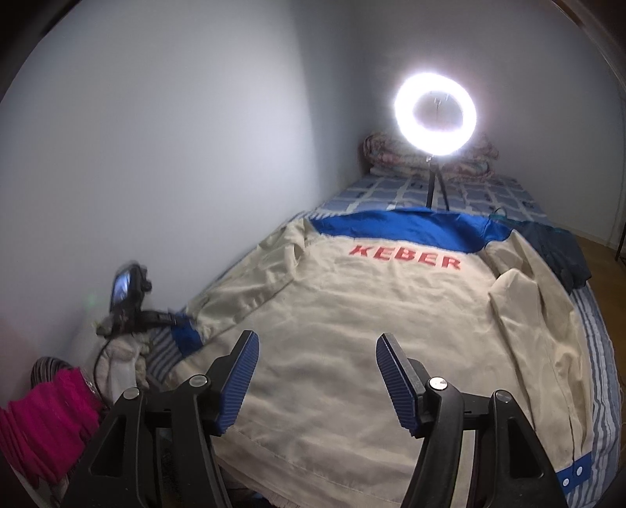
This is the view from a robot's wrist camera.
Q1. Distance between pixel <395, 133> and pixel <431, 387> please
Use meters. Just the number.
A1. 1.297

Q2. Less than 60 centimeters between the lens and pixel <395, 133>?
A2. No.

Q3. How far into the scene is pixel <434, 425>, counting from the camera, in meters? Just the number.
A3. 0.055

